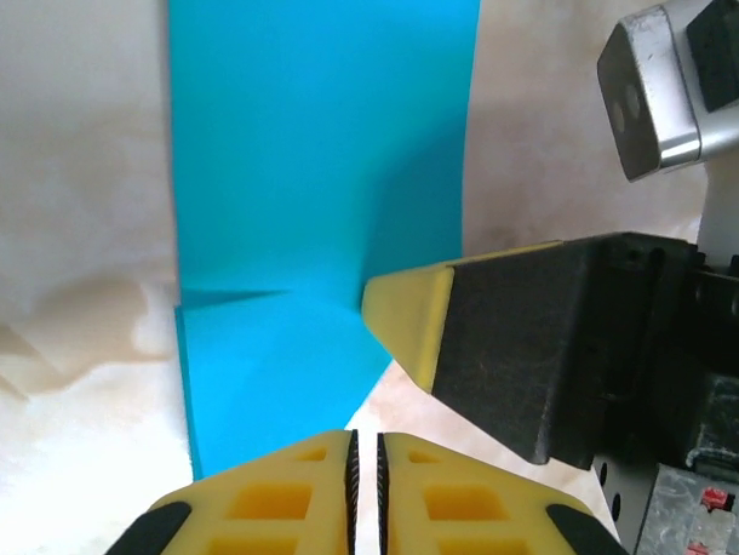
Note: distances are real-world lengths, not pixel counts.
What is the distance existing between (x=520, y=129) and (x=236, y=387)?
5.53 inches

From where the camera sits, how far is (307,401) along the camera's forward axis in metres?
0.16

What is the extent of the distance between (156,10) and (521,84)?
0.422 ft

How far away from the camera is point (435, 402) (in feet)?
0.60

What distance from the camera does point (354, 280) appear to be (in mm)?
160

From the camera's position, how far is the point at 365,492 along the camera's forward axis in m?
0.17

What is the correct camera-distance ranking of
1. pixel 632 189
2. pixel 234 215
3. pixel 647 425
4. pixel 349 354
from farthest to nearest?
pixel 632 189, pixel 349 354, pixel 234 215, pixel 647 425

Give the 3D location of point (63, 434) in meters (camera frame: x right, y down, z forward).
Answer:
(-0.080, 0.041, 0.123)

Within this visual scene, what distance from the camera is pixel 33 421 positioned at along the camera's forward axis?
0.12 metres

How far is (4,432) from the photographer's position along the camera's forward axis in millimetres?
116

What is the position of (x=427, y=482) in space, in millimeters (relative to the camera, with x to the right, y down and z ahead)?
(9, 31, 70)

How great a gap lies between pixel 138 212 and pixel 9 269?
3.2 cm

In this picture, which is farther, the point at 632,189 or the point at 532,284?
the point at 632,189

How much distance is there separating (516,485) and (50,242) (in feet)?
0.38

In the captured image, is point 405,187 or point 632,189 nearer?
point 405,187

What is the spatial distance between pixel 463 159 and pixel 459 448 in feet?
0.37

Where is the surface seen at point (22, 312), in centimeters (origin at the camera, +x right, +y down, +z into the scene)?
(-8.5, 0.8, 11.5)

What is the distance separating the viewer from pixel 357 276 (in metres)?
0.16

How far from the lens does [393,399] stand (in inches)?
6.82

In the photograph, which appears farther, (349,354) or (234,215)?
(349,354)

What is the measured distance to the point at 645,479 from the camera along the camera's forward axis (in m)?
0.10

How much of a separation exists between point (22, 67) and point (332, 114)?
7.9 centimetres

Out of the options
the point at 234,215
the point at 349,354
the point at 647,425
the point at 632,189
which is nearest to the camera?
the point at 647,425
